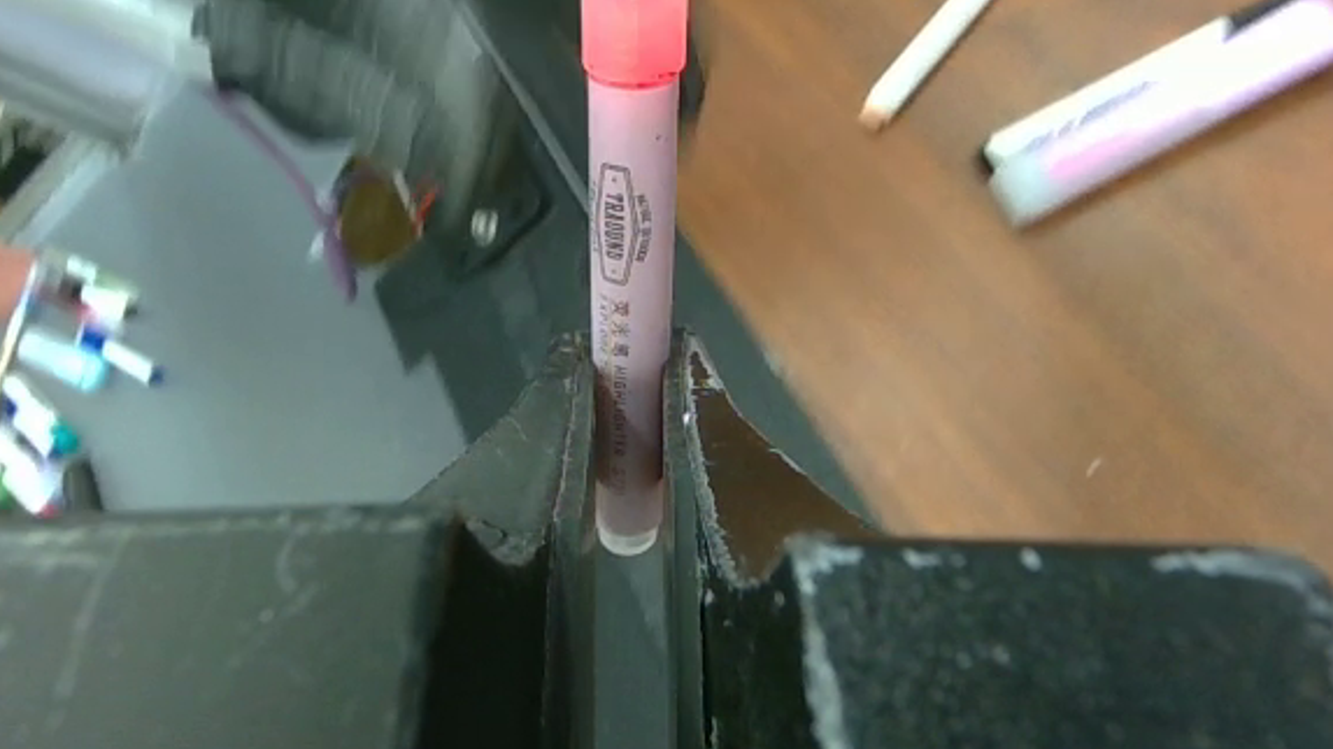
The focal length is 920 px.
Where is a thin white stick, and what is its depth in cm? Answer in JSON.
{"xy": [959, 19], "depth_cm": 37.2}
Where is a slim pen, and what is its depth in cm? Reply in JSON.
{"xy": [633, 231], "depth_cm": 11.2}
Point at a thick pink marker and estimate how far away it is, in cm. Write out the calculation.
Location: (1166, 110)
Opposite edges: (1147, 55), (1190, 138)
Span in pixels = √((1190 - 1147)² + (138 - 55)²) = 93 px
Physical span ≈ 3.3 cm
Depth = focal length × physical span / span in pixels = 920 × 3.3 / 93 = 32.6 cm
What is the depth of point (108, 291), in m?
0.647
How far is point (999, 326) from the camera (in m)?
0.333
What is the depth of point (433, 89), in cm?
10.2
